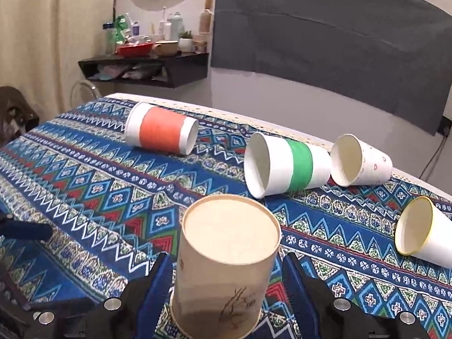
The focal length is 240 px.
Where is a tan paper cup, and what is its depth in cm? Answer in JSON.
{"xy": [229, 240], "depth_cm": 11.4}
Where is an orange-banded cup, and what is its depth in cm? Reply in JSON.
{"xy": [152, 128], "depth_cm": 30.5}
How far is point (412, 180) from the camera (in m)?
0.37
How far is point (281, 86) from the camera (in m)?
0.99
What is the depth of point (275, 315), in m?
0.17
